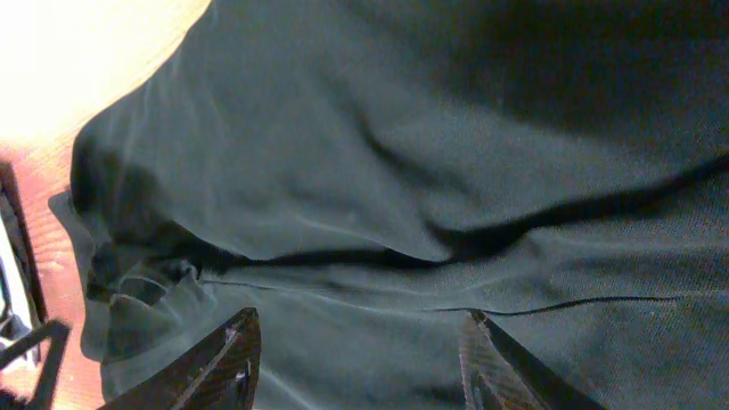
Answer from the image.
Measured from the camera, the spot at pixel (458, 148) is 17.3 centimetres away.
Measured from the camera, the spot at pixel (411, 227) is 18.9 centimetres away.
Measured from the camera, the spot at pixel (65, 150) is 38.7 centimetres away.
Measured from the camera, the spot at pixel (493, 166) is 17.1 centimetres away.
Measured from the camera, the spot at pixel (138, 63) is 30.5 centimetres away.
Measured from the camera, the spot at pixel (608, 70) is 14.5 centimetres away.
